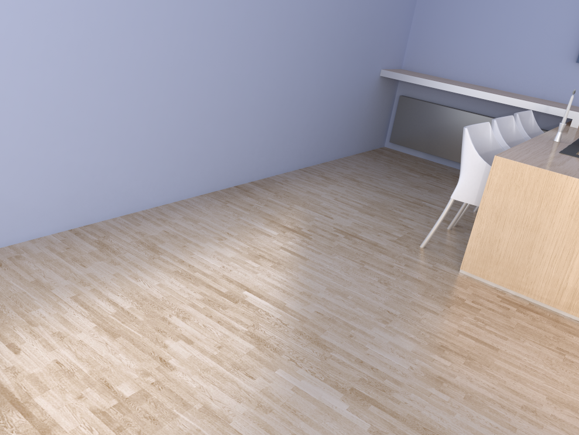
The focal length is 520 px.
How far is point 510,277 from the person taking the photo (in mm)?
2896

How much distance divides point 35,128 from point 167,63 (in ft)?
2.78

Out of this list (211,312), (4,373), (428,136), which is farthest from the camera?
(428,136)

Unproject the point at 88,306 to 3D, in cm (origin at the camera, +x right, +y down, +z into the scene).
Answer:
(-86, 38, 221)

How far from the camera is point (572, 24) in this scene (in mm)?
4436

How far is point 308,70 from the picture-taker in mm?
4112

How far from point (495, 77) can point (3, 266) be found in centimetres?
440

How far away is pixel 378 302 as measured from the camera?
2.61m

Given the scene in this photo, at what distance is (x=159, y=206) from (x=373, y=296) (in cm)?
150

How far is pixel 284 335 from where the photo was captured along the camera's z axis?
7.34ft

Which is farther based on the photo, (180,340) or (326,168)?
(326,168)

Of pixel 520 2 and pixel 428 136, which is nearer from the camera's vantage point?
pixel 520 2

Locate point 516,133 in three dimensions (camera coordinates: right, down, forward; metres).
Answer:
(1.66, -0.62, 3.81)

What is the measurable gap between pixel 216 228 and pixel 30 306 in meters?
1.21

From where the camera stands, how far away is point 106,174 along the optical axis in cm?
290

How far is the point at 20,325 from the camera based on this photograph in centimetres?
203

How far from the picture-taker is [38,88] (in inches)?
95.7

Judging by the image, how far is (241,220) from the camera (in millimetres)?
3304

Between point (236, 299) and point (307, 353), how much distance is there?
476mm

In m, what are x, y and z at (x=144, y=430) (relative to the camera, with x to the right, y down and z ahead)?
(-0.46, 0.68, 1.65)

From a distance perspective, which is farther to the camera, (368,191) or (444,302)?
(368,191)

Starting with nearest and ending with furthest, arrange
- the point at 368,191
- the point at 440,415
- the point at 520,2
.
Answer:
the point at 440,415
the point at 368,191
the point at 520,2

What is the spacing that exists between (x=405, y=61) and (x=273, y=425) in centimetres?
449
